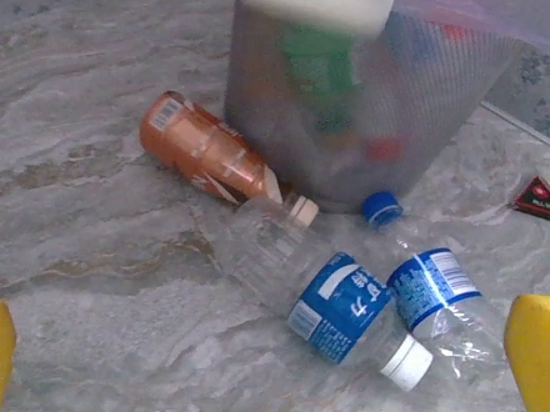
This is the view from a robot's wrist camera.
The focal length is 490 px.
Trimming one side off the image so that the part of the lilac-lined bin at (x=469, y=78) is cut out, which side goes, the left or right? right
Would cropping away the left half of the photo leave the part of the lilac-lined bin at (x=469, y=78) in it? yes
